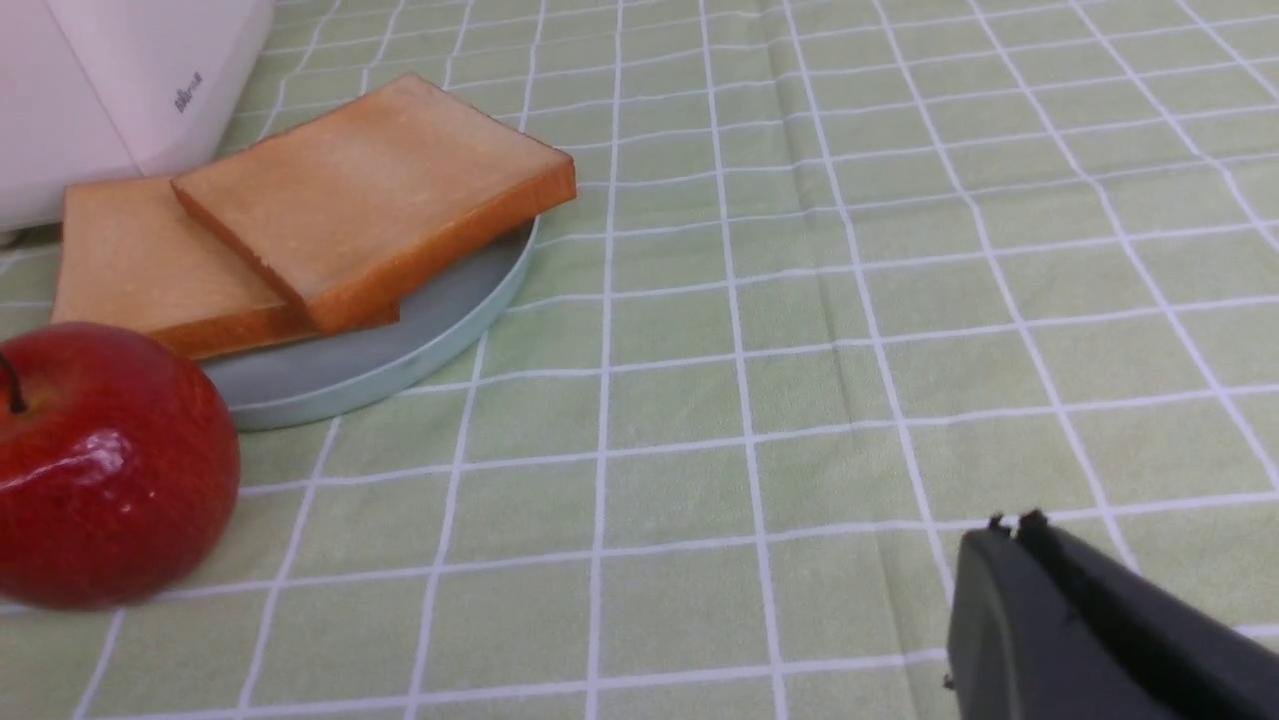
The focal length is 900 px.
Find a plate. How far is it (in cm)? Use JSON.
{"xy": [295, 383], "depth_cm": 33.6}
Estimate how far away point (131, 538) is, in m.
0.245
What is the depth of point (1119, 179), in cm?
35.6
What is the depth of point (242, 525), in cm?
29.4
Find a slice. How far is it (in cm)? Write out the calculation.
Pixel: (380, 191)
Edge pixels: (246, 259), (523, 134)
Span in the image = √((523 - 246)² + (259 - 134)²) = 304 px
Actual span ≈ 11.7 cm
Distance from the camera = focal length × actual span / span in the image = 900 × 11.7 / 304 = 34.6 cm
